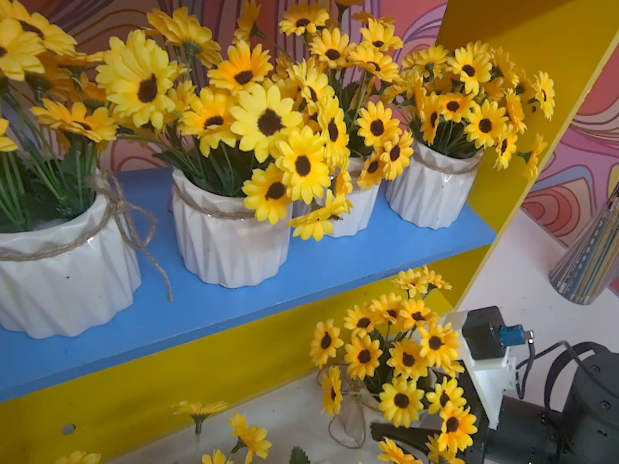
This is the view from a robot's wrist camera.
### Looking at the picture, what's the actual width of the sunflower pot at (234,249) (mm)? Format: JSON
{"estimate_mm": 85}

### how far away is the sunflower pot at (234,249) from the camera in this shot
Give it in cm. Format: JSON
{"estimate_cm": 27.4}

